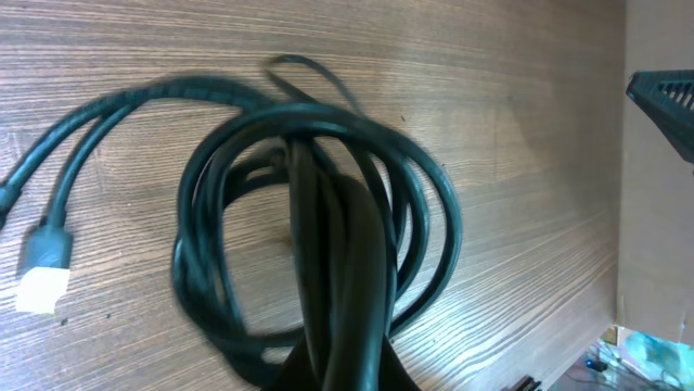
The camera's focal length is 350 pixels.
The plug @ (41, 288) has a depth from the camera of 211 millimeters.
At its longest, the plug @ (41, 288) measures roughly 52 millimeters.
